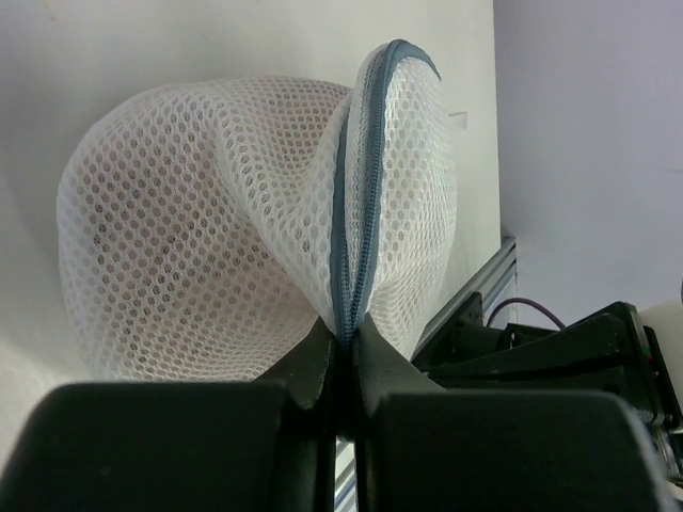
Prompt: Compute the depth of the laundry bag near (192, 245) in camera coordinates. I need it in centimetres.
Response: Approximately 14.5 centimetres.

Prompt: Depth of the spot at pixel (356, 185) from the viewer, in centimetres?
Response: Approximately 11.9 centimetres.

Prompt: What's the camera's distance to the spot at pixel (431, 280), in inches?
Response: Approximately 6.5 inches.

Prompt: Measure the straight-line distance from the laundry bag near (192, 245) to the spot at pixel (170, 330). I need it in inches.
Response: Approximately 1.2 inches.

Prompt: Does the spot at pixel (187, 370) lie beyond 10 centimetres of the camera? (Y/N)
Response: Y.

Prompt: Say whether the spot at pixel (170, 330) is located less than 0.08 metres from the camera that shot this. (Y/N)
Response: N.

